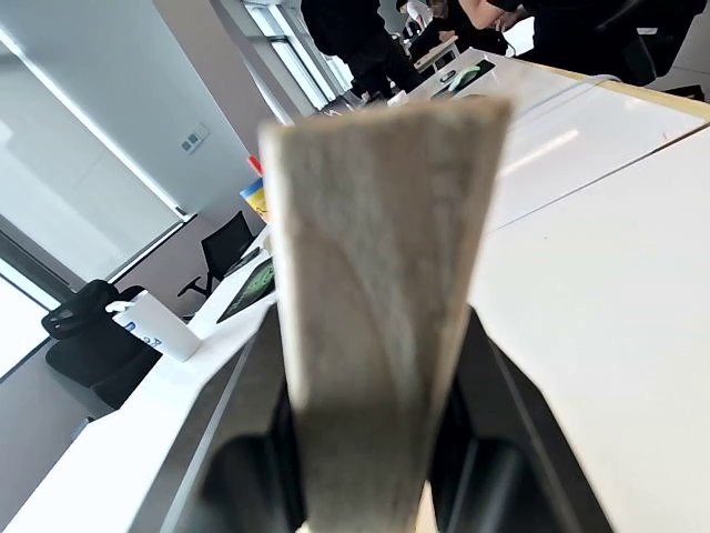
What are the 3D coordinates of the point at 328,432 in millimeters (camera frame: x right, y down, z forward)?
(-6, 27, 60)

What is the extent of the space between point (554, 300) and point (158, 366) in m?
0.857

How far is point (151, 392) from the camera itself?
696mm

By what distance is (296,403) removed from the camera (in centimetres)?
5.9

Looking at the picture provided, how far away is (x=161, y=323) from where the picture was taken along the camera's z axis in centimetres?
74.7

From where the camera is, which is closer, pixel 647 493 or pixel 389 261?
pixel 389 261

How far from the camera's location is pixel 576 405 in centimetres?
20.4

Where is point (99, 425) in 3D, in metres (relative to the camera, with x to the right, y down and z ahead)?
(-0.570, 0.313, 0.732)

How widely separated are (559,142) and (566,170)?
86 mm

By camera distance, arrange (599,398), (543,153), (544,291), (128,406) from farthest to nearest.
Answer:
1. (128,406)
2. (543,153)
3. (544,291)
4. (599,398)

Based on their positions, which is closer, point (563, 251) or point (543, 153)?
point (563, 251)

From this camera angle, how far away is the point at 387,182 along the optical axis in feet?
0.156

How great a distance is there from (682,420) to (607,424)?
0.110 ft

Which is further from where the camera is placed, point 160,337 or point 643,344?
point 160,337

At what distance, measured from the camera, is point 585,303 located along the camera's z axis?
0.250m

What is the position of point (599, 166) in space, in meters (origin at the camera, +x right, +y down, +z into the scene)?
(0.254, -0.124, 0.362)

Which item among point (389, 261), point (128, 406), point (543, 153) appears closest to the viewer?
point (389, 261)

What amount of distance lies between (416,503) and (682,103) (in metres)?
0.494

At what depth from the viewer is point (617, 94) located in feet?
1.489

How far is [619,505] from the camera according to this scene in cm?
15.9

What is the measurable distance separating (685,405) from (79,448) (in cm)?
95.8

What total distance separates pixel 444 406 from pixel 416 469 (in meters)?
0.015

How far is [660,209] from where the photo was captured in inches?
10.71
